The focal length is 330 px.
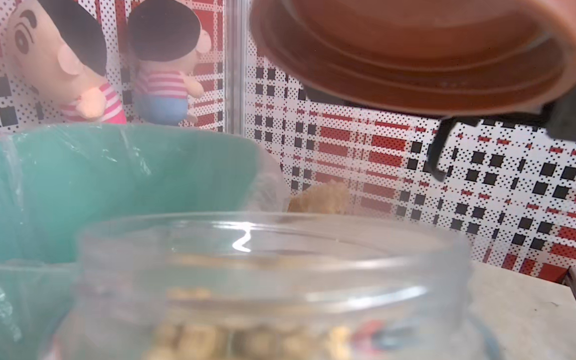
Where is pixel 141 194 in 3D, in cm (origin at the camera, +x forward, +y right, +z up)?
(33.4, -15.0, -1.5)

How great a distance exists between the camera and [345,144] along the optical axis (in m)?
0.771

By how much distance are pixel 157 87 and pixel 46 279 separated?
0.456 meters

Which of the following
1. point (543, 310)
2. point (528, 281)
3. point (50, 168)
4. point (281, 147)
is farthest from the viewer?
point (281, 147)

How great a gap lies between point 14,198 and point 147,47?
0.337 m

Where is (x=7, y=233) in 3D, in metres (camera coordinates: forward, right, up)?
(0.243, -0.218, -0.039)

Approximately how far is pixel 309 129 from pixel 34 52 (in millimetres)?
547

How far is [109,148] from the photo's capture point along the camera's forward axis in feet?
1.042

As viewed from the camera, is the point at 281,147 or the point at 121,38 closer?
the point at 121,38

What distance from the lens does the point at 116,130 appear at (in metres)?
0.316

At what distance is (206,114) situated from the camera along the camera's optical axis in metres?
0.775

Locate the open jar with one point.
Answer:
(273,281)

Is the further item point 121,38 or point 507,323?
point 121,38

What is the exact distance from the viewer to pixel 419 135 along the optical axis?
70.1cm

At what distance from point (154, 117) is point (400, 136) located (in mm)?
477

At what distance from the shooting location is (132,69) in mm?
580

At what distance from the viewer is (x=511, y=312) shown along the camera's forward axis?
0.522 m

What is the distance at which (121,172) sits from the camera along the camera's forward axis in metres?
0.324
